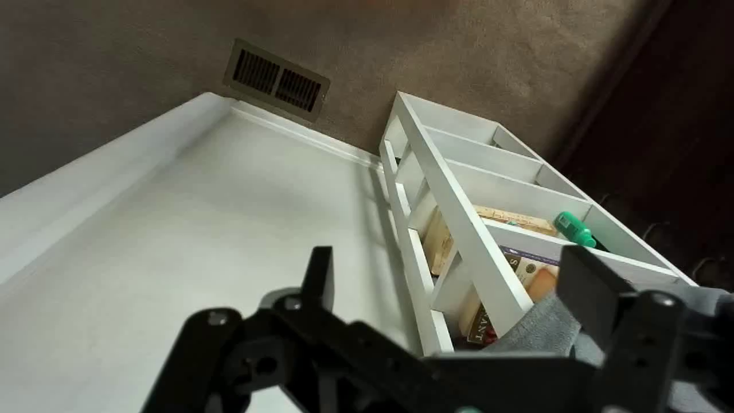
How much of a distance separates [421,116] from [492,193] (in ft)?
1.54

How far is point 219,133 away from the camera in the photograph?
3.248ft

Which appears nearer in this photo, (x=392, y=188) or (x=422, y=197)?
(x=422, y=197)

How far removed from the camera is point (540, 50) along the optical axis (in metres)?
1.20

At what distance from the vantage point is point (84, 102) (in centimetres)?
120.6

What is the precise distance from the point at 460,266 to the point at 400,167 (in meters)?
0.48

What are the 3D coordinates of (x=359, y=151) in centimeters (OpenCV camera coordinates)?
(-3.1, -17.1, 125.8)

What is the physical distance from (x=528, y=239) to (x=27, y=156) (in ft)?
4.69

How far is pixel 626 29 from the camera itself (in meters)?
1.19

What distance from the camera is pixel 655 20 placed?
1.15m

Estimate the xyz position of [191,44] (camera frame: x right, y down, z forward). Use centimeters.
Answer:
(-49.0, -45.3, 116.2)

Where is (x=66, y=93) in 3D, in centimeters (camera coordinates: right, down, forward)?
(-85.9, -32.5, 119.3)

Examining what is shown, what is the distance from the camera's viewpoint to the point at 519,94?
4.109ft

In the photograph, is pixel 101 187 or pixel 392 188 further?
pixel 392 188

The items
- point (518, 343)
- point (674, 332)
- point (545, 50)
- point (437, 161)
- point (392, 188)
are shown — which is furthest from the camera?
point (545, 50)

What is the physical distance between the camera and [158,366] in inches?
15.07

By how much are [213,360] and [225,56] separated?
1235mm

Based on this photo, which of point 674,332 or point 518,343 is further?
point 518,343

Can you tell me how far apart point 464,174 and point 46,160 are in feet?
4.09

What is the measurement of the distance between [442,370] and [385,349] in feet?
0.04

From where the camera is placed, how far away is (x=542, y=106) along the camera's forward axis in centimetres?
127.1

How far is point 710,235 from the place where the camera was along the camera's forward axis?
85.1 cm

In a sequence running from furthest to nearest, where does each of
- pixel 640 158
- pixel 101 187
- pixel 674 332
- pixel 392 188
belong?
pixel 640 158 > pixel 392 188 > pixel 101 187 > pixel 674 332
